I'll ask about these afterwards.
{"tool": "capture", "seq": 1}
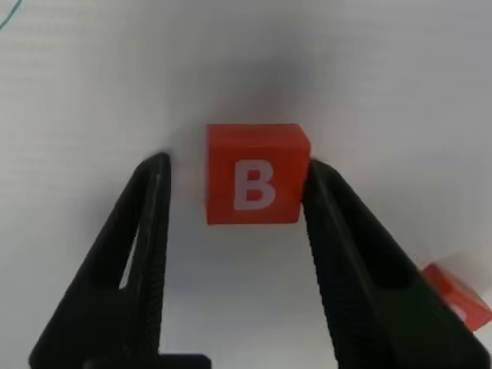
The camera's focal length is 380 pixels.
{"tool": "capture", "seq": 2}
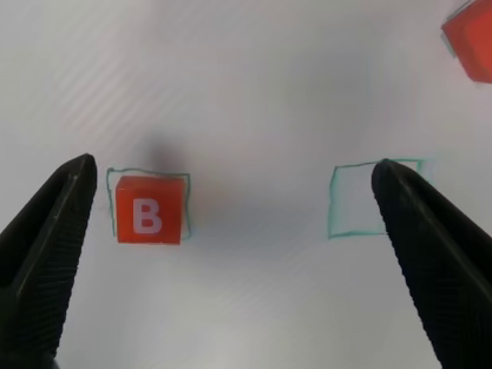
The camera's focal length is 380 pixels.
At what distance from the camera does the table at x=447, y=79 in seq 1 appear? roughly 5.0 in
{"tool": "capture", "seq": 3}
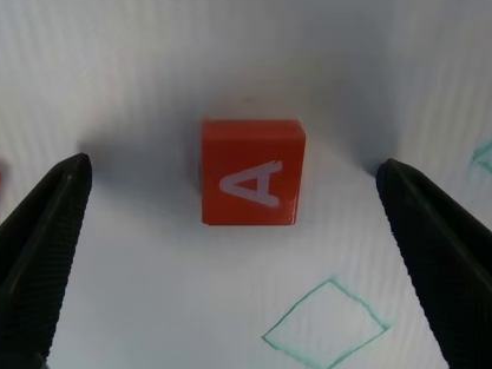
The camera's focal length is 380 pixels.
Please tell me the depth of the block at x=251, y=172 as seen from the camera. roughly 4.3 in
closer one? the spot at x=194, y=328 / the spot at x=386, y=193 the spot at x=386, y=193
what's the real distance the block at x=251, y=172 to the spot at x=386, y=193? roughly 1.8 in
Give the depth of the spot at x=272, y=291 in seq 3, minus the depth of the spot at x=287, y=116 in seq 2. -1.0 in
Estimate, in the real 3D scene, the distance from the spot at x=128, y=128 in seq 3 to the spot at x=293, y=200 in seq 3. roughly 2.2 in
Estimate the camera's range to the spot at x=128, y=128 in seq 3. roughly 4.6 in
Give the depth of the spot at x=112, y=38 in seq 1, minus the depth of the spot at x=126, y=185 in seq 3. -0.8 in
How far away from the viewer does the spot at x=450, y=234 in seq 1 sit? roughly 6.4 in
